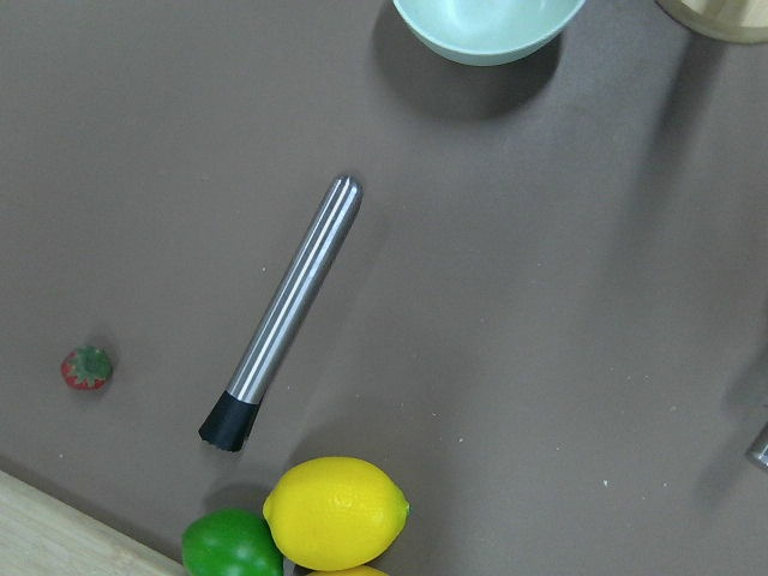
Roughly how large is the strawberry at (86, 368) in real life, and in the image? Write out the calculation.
True span ≈ 3.1 cm
Opposite edges: (86, 346), (86, 389)
Span in the image = 389 − 346 = 43 px
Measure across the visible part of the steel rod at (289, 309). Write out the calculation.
True span ≈ 20.4 cm
Opposite edges: (216, 446), (357, 183)
Span in the image = √((357 − 216)² + (446 − 183)²) = 298 px
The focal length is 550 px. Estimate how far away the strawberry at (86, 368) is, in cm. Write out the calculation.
Depth = focal length × true span / span in the image = 550 × 3.1 / 43 = 39.7 cm
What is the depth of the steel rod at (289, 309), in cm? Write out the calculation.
Depth = focal length × true span / span in the image = 550 × 20.4 / 298 = 37.7 cm
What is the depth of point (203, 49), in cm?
42.9
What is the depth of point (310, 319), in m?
0.400
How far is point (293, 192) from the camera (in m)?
0.409
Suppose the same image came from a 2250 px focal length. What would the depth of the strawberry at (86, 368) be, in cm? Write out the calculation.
Depth = focal length × true span / span in the image = 2250 × 3.1 / 43 = 162.2 cm
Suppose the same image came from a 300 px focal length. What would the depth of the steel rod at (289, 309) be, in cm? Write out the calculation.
Depth = focal length × true span / span in the image = 300 × 20.4 / 298 = 20.5 cm
